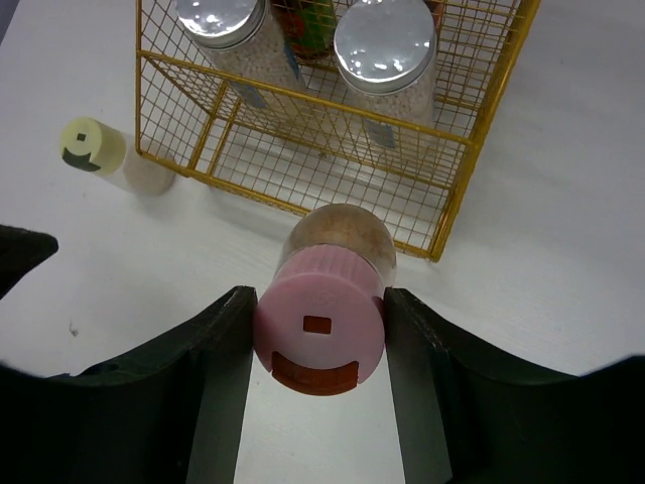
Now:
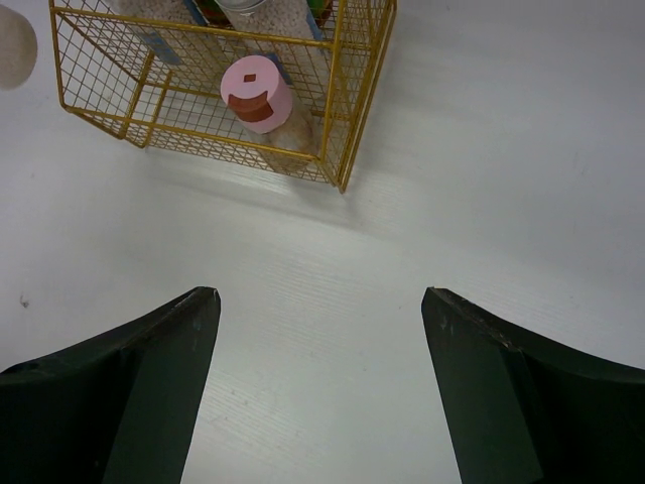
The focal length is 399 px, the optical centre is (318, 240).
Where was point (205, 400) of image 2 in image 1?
[262, 461]
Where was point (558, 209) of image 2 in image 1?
out of view
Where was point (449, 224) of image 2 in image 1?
[545, 310]
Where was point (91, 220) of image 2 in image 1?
[147, 252]
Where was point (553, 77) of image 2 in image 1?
out of view
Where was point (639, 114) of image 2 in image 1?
out of view
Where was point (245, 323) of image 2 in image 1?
hidden
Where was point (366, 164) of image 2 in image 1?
[457, 232]
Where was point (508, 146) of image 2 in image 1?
[621, 231]
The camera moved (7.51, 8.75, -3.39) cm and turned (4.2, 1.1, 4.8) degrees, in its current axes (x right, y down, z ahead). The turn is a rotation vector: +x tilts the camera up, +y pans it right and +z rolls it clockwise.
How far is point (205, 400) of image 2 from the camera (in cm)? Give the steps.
In image 1: (262, 461)
Lens distortion: small
With the camera's turn undone = (262, 461) rotated by (-4.2, -1.1, -4.8) degrees = (272, 506)
Parallax in y = 506 - 400 = 106 px
Pixels from centre = 506 - 240 = 266 px
Depth = (focal length * move down - pixels from centre * move ahead) / parallax = (399 * 8.75 - 266 * (-3.39)) / 106 = (3491.25 - (-901.74)) / 106 = 4392.99 / 106 = 41.4 cm
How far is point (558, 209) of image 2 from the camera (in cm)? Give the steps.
In image 1: out of view, so can't triangulate
Estimated depth: about 36.7 cm
